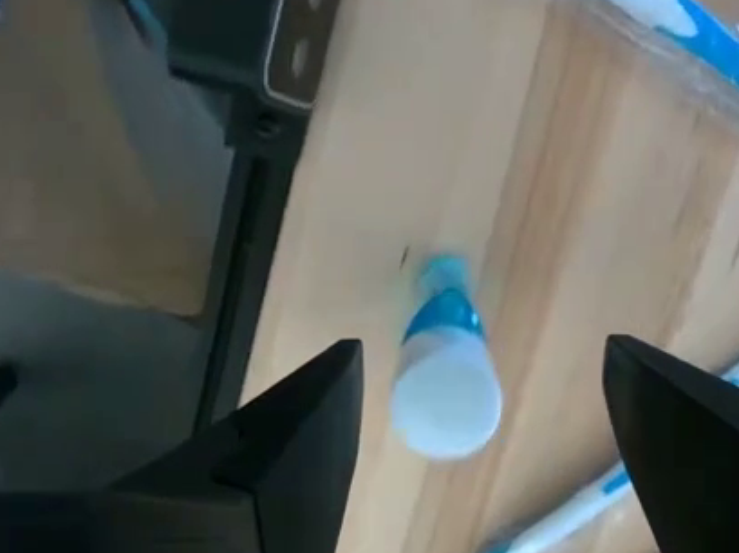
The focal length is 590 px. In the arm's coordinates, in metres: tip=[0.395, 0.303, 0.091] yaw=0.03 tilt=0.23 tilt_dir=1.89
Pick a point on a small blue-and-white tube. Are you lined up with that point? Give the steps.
Small blue-and-white tube: pixel (443, 376)
Going straight down, the gripper lands at: (496, 363)
Error right in the picture ≈ -0.009 m
Error up in the picture ≈ -0.002 m
Picture right, in the arm's axes = (cos(yaw), sin(yaw)) = (cos(0.03), sin(0.03)) = (1.000, 0.030)
Picture up, in the arm's axes = (-sin(yaw), cos(yaw)) = (-0.030, 1.000)
Move = error right * picture right + error up * picture up = -0.009 * (1.000, 0.030) + (-0.002) * (-0.030, 1.000) = (-0.009, -0.002) m
New position = tip + move = (0.395, 0.303) + (-0.009, -0.002) = (0.386, 0.301) m
Length of the move = sqrt((-0.009)^2 + (-0.002)^2) = 0.009 m
Lined up (within 0.02 m)? 0.009 < 0.02, so yes
